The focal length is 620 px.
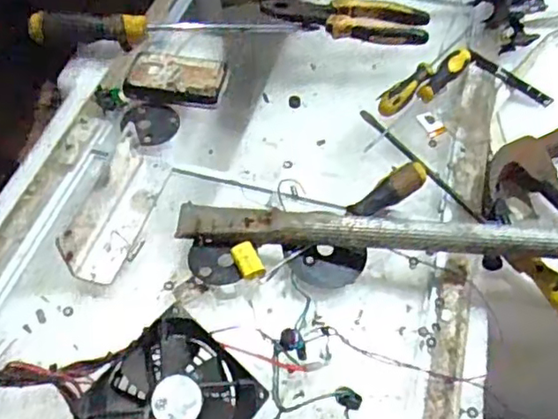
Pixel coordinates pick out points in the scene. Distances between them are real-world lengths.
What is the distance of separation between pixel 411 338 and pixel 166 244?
21.7 cm

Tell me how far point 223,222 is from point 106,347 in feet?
0.434

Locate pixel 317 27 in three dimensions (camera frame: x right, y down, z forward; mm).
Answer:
(44, -205, 695)

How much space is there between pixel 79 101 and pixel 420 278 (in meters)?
0.389

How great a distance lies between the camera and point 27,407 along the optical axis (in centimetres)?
45.3

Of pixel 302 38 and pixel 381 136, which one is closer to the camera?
pixel 381 136

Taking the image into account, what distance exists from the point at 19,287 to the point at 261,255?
196mm

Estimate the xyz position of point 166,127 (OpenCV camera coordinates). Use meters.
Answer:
(-0.110, -0.080, 0.611)

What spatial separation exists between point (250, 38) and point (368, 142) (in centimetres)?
19.5

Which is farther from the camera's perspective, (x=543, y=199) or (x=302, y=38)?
(x=302, y=38)

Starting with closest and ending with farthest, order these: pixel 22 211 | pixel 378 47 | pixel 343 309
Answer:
pixel 343 309 < pixel 22 211 < pixel 378 47

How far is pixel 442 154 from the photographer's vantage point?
592 mm

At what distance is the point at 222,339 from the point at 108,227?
5.82 inches

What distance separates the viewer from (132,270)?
514mm

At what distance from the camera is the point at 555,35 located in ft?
2.252

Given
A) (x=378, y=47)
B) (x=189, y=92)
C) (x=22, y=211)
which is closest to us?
(x=22, y=211)

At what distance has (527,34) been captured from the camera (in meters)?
0.694

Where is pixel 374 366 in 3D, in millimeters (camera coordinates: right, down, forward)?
(72, 117, 457)

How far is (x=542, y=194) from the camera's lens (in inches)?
21.60

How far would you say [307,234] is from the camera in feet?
1.644

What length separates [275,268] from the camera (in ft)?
1.654

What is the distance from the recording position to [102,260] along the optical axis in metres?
0.518

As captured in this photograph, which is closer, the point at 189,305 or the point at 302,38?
the point at 189,305
